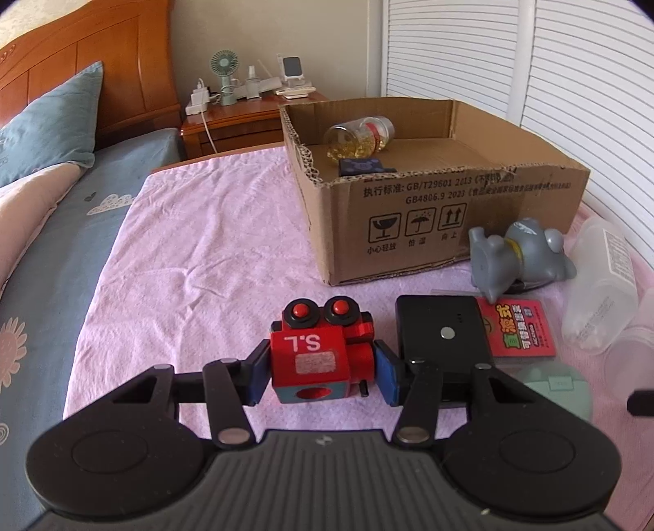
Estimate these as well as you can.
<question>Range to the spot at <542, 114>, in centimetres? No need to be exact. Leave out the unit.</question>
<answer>45</answer>
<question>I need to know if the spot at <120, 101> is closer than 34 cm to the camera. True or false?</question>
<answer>False</answer>
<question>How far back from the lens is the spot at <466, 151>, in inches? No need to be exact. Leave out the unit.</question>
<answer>14</answer>
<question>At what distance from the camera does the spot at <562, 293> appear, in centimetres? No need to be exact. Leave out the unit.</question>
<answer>19</answer>
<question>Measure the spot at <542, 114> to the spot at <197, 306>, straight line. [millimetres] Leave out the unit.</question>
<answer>705</answer>
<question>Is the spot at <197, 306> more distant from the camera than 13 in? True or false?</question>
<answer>False</answer>
